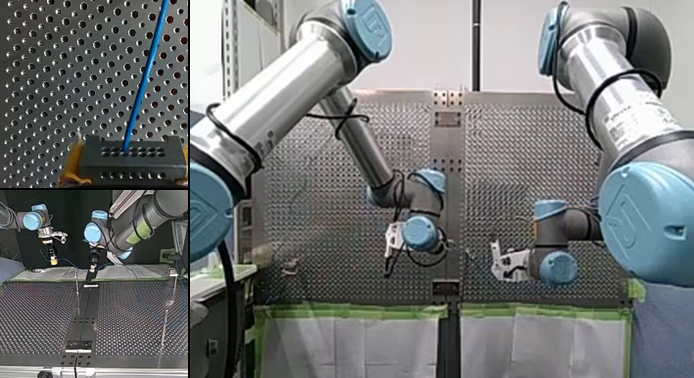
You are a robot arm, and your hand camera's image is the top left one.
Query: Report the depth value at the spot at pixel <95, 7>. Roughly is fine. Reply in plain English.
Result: Roughly 35 cm from the viewpoint.
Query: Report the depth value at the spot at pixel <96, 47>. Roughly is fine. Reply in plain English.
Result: Roughly 36 cm from the viewpoint.
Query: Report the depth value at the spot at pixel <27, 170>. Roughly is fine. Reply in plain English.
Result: Roughly 42 cm from the viewpoint.
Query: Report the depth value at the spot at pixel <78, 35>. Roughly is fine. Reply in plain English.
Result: Roughly 36 cm from the viewpoint.
